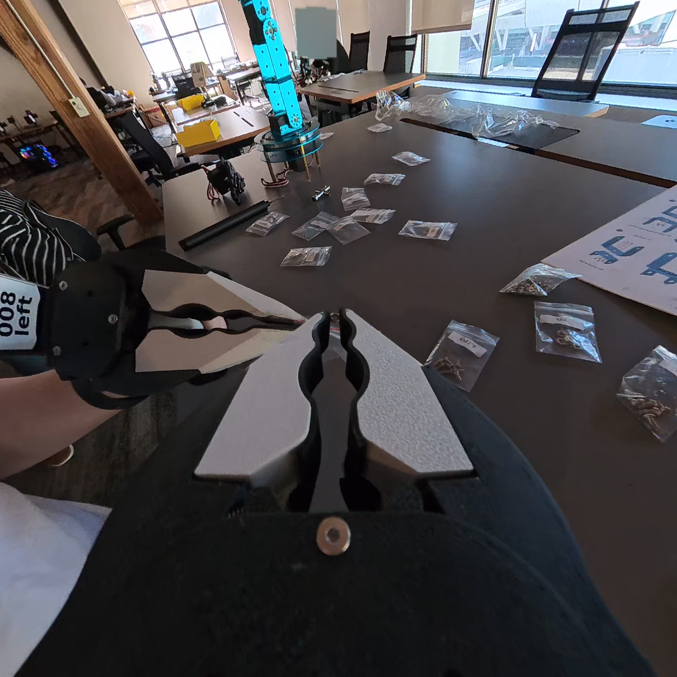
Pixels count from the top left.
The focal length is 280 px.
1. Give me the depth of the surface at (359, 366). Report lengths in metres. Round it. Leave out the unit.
0.10
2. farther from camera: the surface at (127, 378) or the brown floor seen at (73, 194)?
brown floor seen at (73, 194)
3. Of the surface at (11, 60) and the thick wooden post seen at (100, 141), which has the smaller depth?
thick wooden post seen at (100, 141)
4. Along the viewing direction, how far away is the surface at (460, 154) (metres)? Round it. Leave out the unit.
0.50
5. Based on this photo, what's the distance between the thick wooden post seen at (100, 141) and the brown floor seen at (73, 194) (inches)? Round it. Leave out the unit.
116
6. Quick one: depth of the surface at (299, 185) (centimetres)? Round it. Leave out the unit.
53
